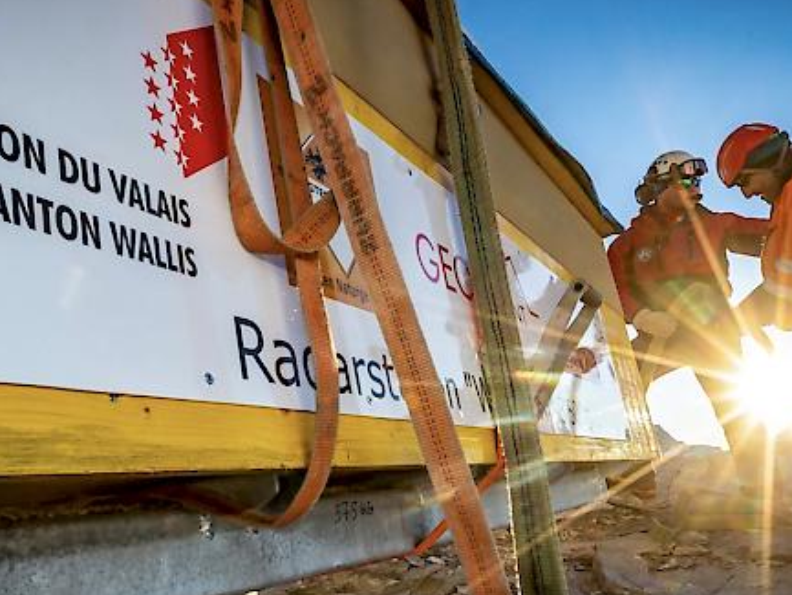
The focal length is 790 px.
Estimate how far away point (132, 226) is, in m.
1.179
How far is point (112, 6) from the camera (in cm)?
125.9
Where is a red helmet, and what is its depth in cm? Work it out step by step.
Pixel: (749, 151)
Edge pixels: (717, 169), (785, 132)
Span in the image = √((785 - 717)² + (169 - 132)²) = 77 px
Actual span ≈ 29.5 cm
Distance = focal length × actual span / span in the image = 790 × 29.5 / 77 = 302.7 cm
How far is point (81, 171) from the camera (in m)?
1.144
